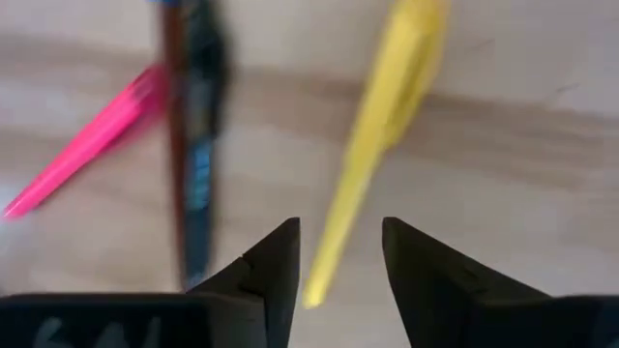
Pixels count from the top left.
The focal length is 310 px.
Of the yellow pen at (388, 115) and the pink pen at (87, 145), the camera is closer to the yellow pen.
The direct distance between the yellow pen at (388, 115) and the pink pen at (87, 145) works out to 5.2 inches.
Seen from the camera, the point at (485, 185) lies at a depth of 4.3 inches.
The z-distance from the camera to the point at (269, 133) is 4.8 inches.
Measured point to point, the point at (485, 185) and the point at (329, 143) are 2.2 inches apart.
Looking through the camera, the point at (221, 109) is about 4.8 inches away.
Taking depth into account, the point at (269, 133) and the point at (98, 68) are 3.1 inches apart.
